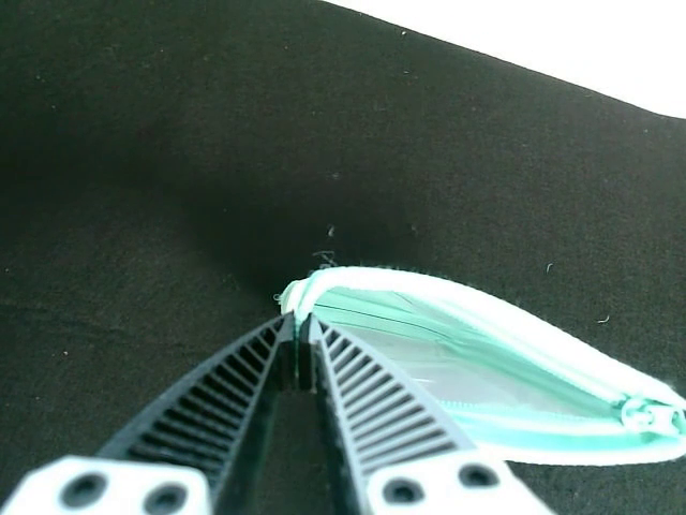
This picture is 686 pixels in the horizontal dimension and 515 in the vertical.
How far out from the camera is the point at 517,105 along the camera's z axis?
0.326 meters

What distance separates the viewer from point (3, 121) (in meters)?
0.271

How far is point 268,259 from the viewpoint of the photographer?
0.272 meters

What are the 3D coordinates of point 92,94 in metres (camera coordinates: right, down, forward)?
(-0.145, -0.093, 0.282)

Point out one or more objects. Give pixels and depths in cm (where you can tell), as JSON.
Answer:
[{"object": "table", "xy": [160, 161], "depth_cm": 28.1}, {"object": "pouch", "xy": [472, 359]}, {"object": "slider", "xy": [641, 413]}]

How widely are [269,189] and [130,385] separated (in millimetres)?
129

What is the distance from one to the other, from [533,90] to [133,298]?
285mm

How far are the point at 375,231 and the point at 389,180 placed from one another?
0.035m

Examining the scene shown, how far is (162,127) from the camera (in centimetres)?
28.7

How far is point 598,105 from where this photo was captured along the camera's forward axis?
1.102ft

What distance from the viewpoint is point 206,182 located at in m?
0.282

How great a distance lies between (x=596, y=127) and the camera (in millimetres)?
332

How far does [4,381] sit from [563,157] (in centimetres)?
34.8

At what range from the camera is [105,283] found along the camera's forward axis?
25.7 cm

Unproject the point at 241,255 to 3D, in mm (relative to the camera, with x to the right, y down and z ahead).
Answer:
(-56, 0, 270)
